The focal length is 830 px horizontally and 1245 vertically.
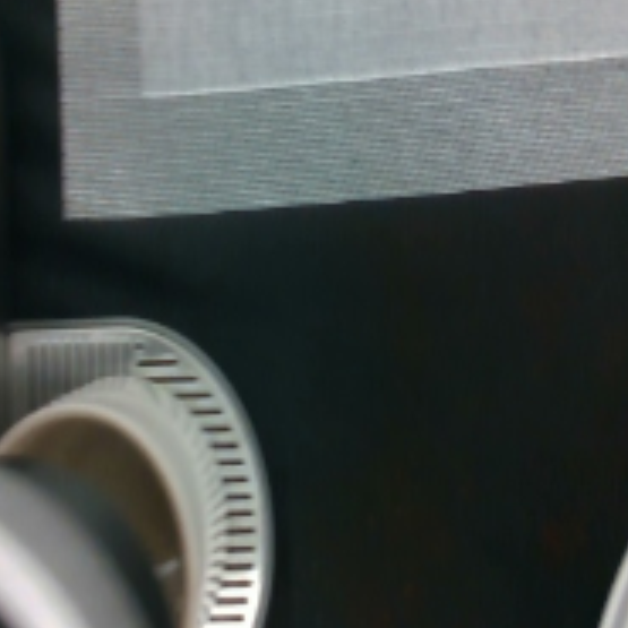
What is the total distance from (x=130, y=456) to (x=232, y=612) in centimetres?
7.3

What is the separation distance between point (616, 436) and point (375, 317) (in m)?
0.132

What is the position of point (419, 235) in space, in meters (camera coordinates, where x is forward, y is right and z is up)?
(0.437, 0.055, 0.027)

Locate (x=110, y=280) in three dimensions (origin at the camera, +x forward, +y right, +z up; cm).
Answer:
(43.1, -10.5, 1.2)

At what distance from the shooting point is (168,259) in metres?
0.433

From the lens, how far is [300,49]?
0.437 metres

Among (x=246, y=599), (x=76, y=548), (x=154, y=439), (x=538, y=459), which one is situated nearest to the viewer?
(x=76, y=548)

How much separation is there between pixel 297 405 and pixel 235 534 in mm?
56

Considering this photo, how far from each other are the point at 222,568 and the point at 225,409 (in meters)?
0.052

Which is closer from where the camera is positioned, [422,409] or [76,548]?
[76,548]

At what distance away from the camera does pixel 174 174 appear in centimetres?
43.4

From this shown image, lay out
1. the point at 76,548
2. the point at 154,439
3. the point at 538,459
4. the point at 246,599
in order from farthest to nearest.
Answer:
1. the point at 538,459
2. the point at 246,599
3. the point at 154,439
4. the point at 76,548

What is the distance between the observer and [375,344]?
0.436 metres

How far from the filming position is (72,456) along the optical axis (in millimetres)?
383

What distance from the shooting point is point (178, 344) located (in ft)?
1.349

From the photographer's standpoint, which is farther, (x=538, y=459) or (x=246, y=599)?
(x=538, y=459)

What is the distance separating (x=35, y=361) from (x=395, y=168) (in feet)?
0.634

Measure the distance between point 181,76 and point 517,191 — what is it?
0.179 m

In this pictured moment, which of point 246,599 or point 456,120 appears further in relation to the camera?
point 456,120

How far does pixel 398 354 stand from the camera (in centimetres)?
43.6

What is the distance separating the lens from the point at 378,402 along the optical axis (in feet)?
1.429

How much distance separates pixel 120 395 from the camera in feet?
1.206

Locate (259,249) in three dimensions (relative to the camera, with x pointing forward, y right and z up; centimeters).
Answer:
(43.4, -2.8, 2.2)
